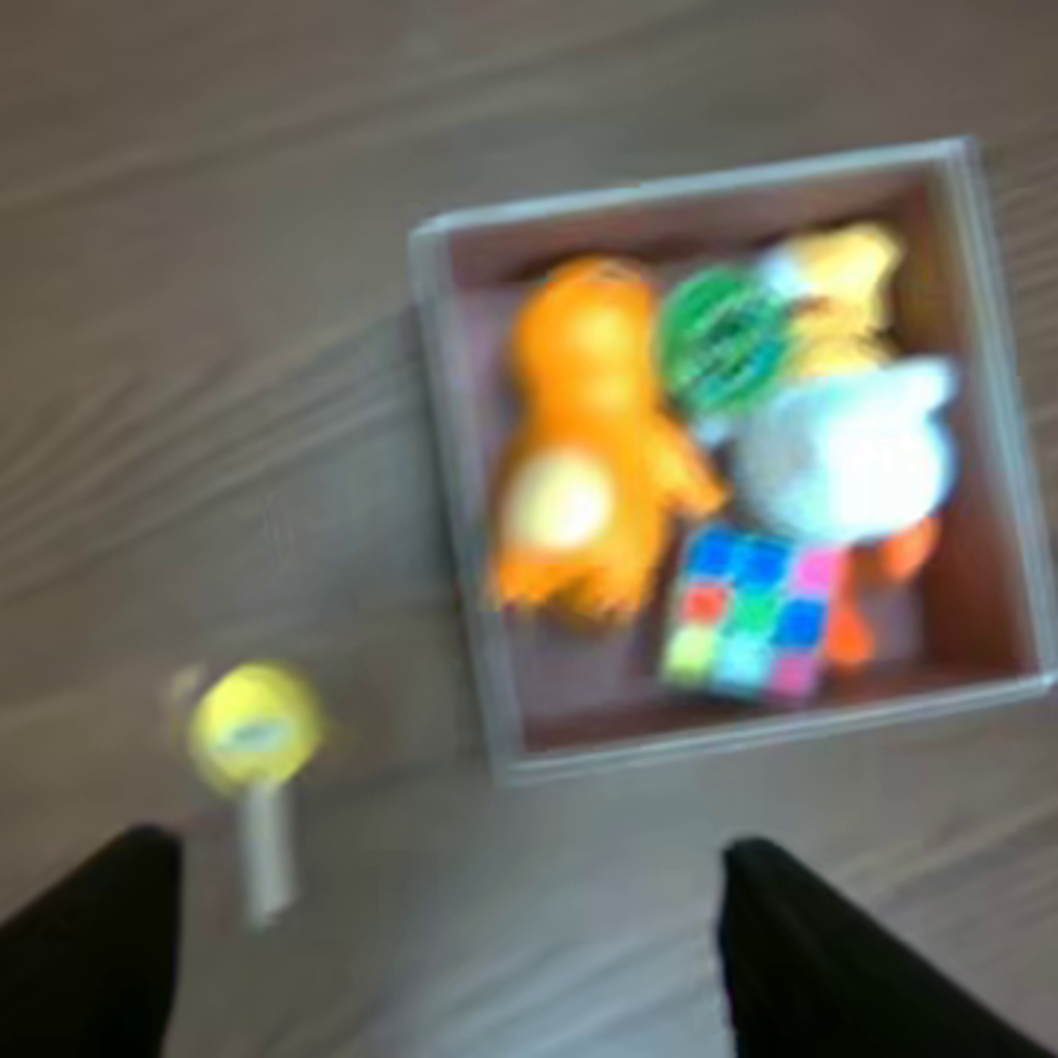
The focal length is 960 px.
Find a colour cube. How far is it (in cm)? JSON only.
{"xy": [756, 583], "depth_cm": 35.6}
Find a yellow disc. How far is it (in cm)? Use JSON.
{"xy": [260, 718], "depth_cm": 39.9}
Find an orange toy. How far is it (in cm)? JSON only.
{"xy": [606, 468], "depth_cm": 35.0}
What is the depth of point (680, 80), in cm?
42.2
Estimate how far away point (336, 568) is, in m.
0.414
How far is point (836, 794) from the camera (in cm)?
41.1
